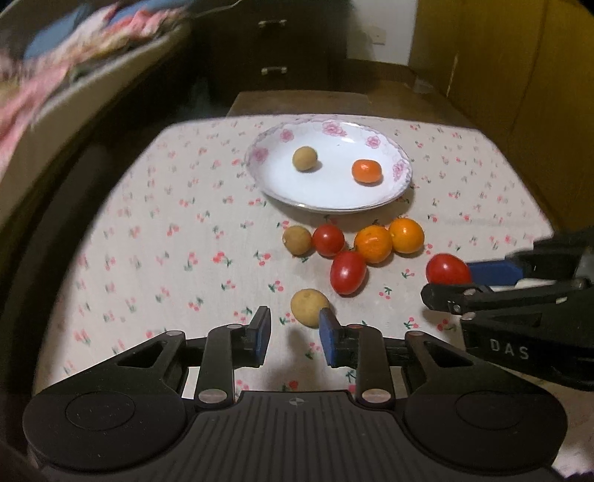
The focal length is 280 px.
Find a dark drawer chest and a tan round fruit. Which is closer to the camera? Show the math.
Dark drawer chest: pixel (260, 44), depth: about 82.0 cm
Tan round fruit: pixel (306, 301), depth: about 20.0 cm
Depths: 20.0 < 82.0
Answer: tan round fruit
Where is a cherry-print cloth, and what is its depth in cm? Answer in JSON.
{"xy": [182, 248], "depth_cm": 25.8}
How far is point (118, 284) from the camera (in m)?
0.229
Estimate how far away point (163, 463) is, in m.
0.037
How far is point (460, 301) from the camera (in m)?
0.135
